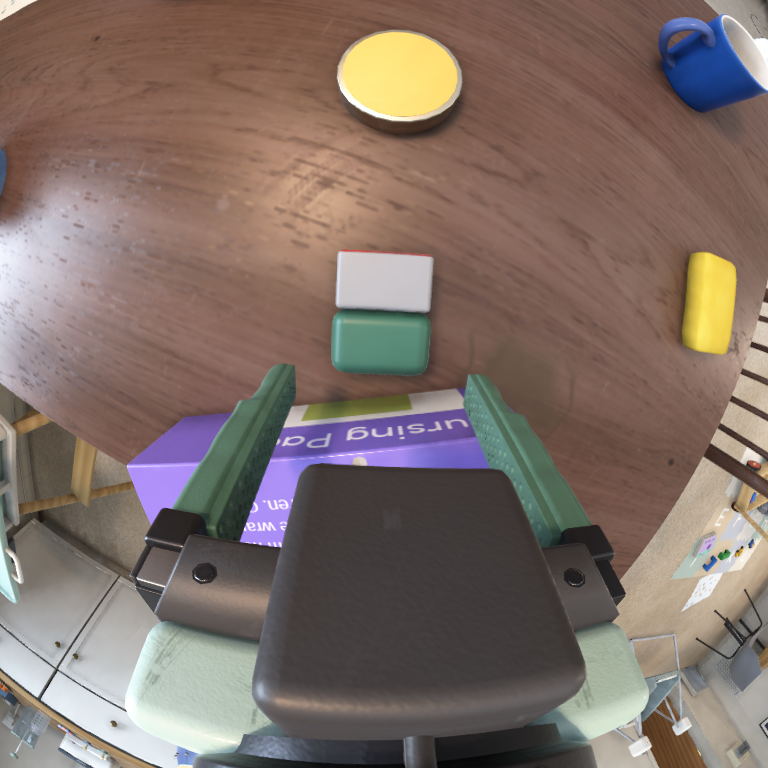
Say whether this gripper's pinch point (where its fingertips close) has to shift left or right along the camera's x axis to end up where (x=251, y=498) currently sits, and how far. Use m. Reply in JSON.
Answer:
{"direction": "left", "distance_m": 0.039}

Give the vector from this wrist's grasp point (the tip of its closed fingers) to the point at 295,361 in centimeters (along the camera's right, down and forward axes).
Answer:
(-6.1, -1.6, 7.8)

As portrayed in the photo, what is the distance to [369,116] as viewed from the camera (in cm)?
18.4

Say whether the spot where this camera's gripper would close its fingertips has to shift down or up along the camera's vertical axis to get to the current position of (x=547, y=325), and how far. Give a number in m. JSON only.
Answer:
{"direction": "up", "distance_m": 0.044}

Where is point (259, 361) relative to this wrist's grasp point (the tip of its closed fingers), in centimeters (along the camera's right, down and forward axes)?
(-8.8, -1.7, 7.7)

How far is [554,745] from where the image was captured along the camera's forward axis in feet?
0.079

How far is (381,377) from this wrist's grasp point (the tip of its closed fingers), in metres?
0.083

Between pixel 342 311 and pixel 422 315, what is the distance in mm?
47

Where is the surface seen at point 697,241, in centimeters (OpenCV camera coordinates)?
(29.1, -13.2, 22.4)

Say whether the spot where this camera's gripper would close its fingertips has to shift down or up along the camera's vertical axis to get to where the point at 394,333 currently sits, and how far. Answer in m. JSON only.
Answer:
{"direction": "up", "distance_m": 0.030}

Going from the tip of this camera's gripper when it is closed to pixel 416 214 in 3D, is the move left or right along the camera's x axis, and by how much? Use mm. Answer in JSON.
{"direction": "right", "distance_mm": 23}

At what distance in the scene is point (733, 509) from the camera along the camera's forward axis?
1.248m

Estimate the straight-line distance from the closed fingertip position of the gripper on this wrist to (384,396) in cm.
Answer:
8.7

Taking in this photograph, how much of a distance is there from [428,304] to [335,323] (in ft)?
0.183

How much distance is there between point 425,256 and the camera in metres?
0.198

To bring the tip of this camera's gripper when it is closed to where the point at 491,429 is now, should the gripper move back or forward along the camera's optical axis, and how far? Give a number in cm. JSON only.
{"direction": "back", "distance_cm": 4.0}

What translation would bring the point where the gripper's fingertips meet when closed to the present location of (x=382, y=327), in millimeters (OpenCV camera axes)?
(0, -33, 37)

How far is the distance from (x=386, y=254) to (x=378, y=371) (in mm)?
69

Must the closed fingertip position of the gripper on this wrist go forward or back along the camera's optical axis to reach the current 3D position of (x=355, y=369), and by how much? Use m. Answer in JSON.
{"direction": "forward", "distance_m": 0.045}

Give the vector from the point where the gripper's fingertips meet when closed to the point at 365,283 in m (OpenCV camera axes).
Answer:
(-0.009, -0.058, 0.032)
